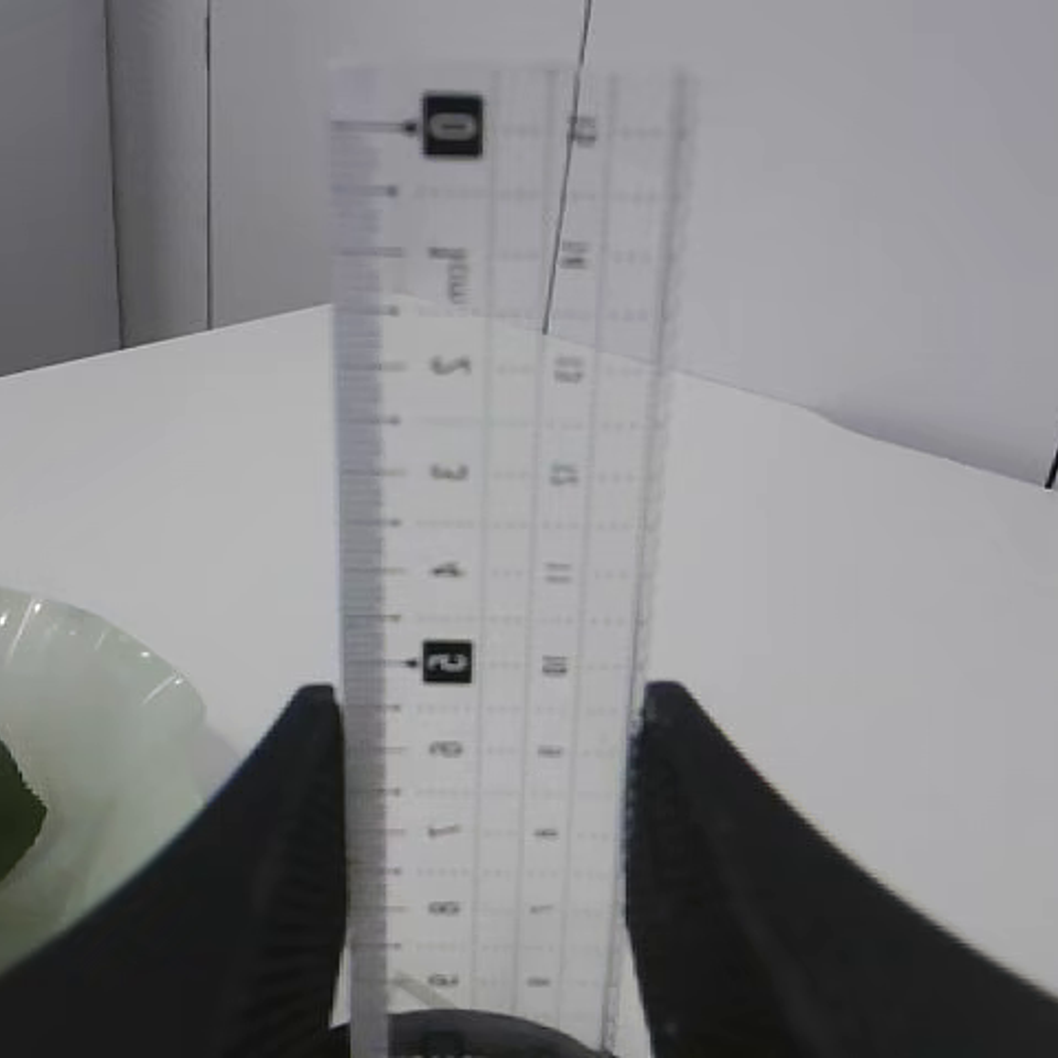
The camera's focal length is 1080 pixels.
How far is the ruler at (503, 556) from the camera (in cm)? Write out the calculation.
True size ~ 3.1 cm
Edge pixels: (340, 559), (653, 554)
Apparent size = sqrt((653 - 340)**2 + (559 - 554)**2) = 313 px
Depth = focal length * true size / apparent size = 1080 * 3.1 / 313 = 10.7 cm
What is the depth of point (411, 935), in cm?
11.9
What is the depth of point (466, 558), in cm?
10.4
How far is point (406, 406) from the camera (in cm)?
9.9
